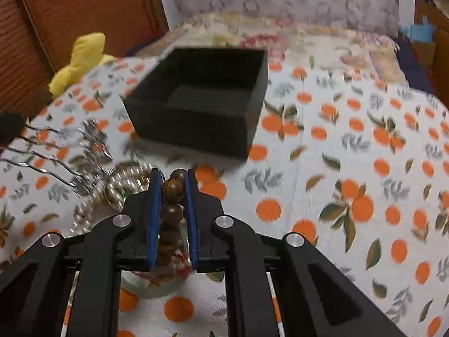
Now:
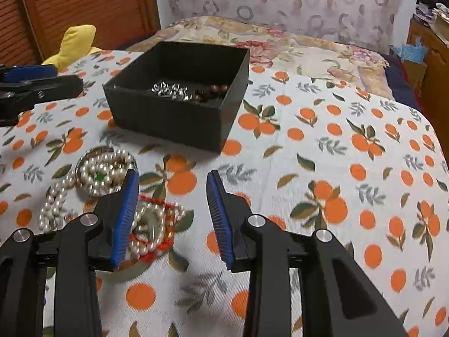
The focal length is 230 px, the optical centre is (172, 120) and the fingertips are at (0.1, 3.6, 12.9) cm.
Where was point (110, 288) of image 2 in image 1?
[148, 303]
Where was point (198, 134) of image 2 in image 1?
[223, 141]
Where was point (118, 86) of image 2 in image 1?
[137, 98]
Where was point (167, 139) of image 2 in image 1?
[192, 148]
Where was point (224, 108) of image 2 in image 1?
[248, 114]
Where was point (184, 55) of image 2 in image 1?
[201, 61]
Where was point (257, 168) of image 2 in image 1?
[285, 172]
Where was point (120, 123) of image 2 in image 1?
[142, 134]
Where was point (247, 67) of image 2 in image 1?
[265, 69]
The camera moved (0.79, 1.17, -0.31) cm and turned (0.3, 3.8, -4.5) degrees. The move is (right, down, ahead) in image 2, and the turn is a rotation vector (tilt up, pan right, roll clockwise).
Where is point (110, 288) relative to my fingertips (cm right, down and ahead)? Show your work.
Match in image 1: (148, 303)
Lens distortion: too large to triangulate
Depth by eye ~ 12.8 cm
Right of the camera ~ -4.5 cm
Down from the camera ~ 12.1 cm
Offset = (right, down, depth) - fingertips = (-4.5, 12.1, 12.8) - (0.1, 3.6, 12.9) = (-4.6, 8.5, -0.1) cm
Between the fingers? no
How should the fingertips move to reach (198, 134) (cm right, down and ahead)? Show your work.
Match in image 1: (223, 141)
Lens distortion: too large to triangulate
Depth by eye ~ 21.0 cm
Right of the camera = (x - centre x) * depth / focal length = (198 - 172) * 21.0 / 230 = 2.4 cm
Down from the camera = (y - centre y) * depth / focal length = (134 - 120) * 21.0 / 230 = 1.3 cm
Offset = (right, down, depth) - fingertips = (2.4, 1.3, 21.0) - (0.1, 3.6, 12.9) = (2.3, -2.3, 8.1) cm
Between the fingers? no
